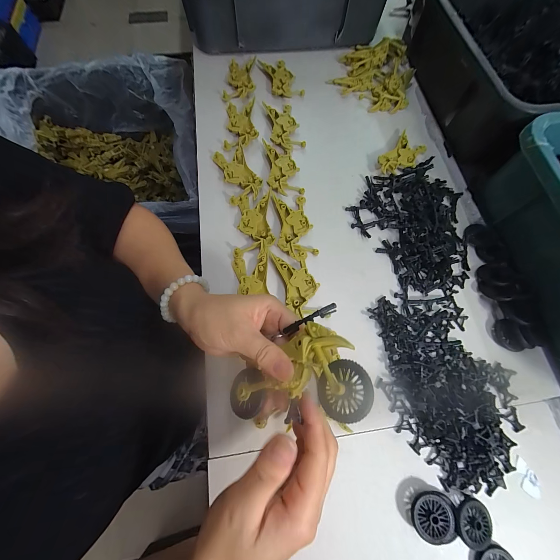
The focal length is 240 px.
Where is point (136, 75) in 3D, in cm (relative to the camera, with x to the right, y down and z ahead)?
(-35.6, -50.7, 60.4)

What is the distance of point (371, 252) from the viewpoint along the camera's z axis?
0.328 metres

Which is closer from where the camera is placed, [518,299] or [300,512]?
[300,512]

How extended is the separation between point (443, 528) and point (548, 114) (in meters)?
0.449

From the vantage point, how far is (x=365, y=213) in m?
0.345

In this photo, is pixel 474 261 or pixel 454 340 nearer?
pixel 454 340

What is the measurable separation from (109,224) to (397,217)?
1.190 feet

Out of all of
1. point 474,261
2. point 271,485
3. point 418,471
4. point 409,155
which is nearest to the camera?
point 271,485

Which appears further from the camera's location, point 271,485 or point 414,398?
point 414,398

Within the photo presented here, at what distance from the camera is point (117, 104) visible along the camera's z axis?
0.644 meters

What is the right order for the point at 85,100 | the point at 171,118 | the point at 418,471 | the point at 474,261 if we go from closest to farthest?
the point at 418,471 < the point at 474,261 < the point at 171,118 < the point at 85,100

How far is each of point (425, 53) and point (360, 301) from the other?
0.448 metres

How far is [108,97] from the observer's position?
0.628 metres

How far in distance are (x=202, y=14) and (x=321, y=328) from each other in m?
0.521

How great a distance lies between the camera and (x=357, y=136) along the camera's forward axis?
395 millimetres

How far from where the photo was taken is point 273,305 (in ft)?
0.688

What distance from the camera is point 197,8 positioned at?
1.252ft

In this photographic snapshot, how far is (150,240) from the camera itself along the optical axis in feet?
0.918

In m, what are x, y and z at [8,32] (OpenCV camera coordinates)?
(-1.801, -1.641, 1.618)

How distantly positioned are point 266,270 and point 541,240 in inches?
13.91

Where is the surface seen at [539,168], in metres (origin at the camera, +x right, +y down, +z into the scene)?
(0.296, -0.127, 0.279)

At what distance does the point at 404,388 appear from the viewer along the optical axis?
0.269 meters

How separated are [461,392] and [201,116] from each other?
1.719 ft
